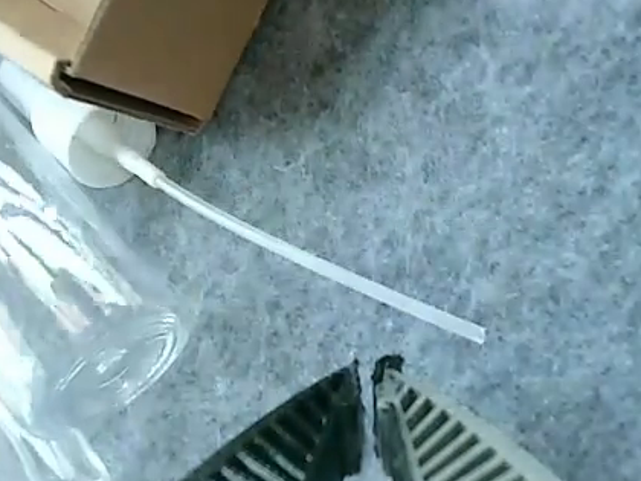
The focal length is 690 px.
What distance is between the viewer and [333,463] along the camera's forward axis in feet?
0.360

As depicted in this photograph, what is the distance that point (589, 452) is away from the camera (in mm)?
120

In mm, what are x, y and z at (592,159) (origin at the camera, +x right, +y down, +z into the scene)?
(49, -15, 121)

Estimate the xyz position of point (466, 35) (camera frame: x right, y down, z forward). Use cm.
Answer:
(2.8, -3.9, 13.3)

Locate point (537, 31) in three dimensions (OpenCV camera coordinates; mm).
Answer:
(40, -39, 126)

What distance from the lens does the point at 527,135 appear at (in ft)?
0.417

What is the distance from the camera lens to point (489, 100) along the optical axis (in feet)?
0.429

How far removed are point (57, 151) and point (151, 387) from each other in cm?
5.8

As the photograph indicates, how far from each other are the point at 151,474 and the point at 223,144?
81mm

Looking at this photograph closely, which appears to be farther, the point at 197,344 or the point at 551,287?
the point at 197,344

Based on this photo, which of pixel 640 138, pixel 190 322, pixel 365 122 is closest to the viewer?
pixel 640 138

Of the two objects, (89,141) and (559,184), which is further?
(89,141)

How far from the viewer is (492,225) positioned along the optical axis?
0.426 feet

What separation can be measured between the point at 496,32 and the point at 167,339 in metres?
0.100

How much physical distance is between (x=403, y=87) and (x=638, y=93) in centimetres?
4.5

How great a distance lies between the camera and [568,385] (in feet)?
0.401

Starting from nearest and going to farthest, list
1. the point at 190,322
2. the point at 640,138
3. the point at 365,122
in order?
1. the point at 640,138
2. the point at 365,122
3. the point at 190,322

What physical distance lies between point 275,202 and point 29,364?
0.265ft

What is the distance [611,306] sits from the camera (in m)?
0.119

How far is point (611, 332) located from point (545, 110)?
0.138 ft

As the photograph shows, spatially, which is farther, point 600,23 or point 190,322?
point 190,322

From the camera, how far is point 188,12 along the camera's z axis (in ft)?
0.459

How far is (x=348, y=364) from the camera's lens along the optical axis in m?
0.143
